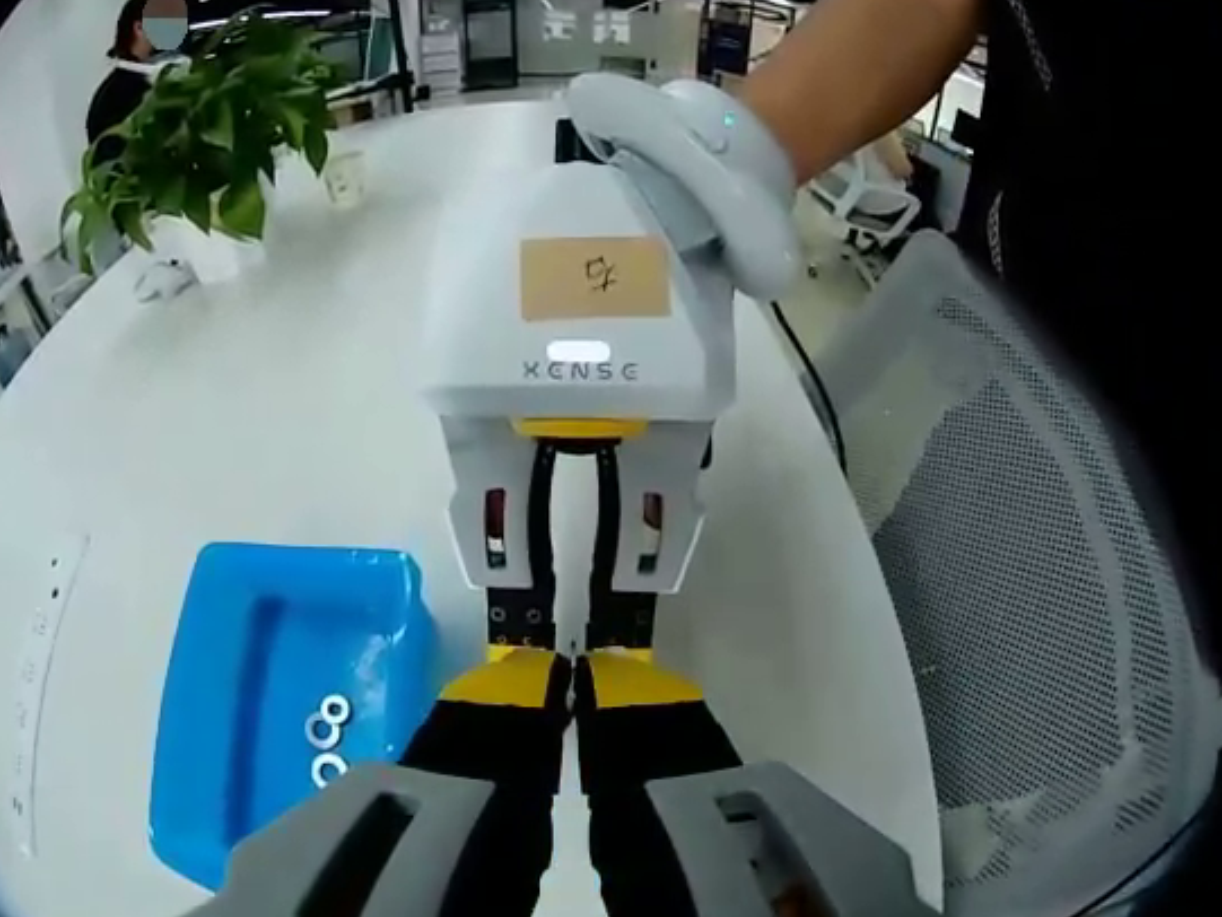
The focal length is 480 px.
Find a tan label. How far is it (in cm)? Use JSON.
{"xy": [599, 276], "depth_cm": 7.8}
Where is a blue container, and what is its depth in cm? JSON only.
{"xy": [290, 629], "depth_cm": 20.7}
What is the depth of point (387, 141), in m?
0.965
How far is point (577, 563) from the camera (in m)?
0.242
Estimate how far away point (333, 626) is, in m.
0.211
